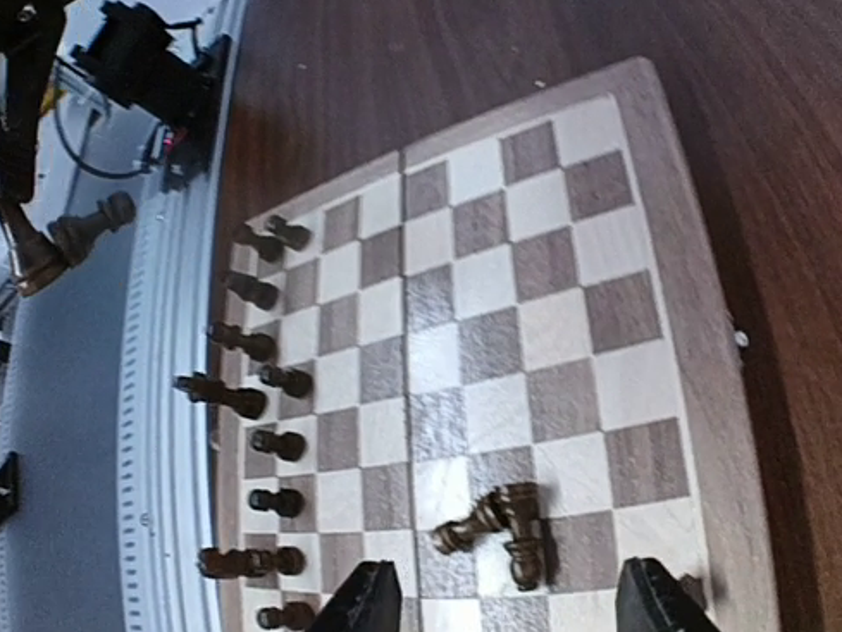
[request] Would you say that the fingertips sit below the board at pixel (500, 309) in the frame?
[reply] Yes
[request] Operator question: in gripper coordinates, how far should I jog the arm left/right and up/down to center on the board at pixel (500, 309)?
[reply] Left 0.2 cm; down 2.9 cm
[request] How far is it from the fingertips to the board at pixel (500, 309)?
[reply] About 17.0 cm
